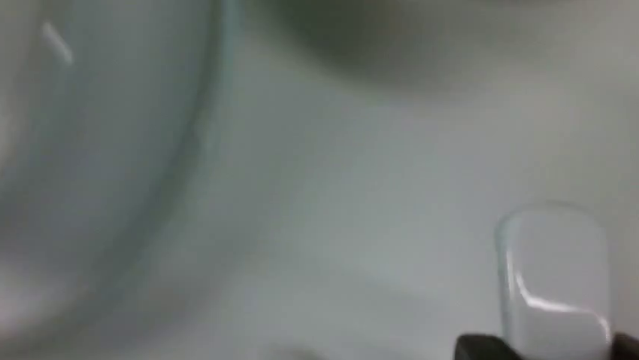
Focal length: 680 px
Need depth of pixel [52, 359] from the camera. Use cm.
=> 18.3 cm
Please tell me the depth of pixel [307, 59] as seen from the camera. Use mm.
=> 184 mm
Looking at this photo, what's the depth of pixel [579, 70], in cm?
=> 18.5 cm
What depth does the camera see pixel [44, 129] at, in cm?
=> 16.8 cm
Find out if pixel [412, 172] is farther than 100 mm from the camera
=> Yes
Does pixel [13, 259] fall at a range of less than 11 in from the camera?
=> Yes
